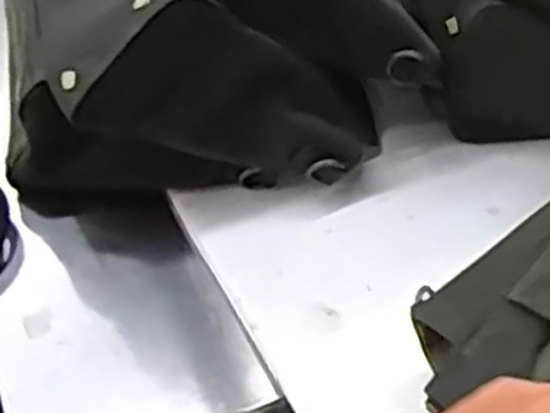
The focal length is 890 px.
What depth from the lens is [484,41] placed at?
1.939 ft

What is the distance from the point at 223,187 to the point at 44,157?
0.387 ft

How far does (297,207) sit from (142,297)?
0.388 ft

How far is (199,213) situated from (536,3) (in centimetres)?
27.3

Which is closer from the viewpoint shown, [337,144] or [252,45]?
[252,45]

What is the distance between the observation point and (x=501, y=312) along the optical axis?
0.464 metres

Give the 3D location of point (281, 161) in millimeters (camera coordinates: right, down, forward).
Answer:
(6, -30, 603)

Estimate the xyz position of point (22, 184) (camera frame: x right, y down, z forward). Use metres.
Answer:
(-0.165, -0.015, 0.621)

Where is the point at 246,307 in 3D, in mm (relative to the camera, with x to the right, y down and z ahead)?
(-16, 63, 565)

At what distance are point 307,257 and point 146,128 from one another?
13.1 cm

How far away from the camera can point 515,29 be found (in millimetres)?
581

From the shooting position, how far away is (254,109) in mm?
567

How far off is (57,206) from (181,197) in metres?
0.083

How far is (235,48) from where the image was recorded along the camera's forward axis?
1.779 ft

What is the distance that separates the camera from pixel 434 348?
1.664 ft

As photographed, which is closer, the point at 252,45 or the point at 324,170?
the point at 252,45

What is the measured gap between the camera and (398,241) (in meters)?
0.595

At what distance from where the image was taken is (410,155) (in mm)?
649

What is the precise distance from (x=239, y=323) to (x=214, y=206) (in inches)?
3.79

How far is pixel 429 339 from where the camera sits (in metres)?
0.505
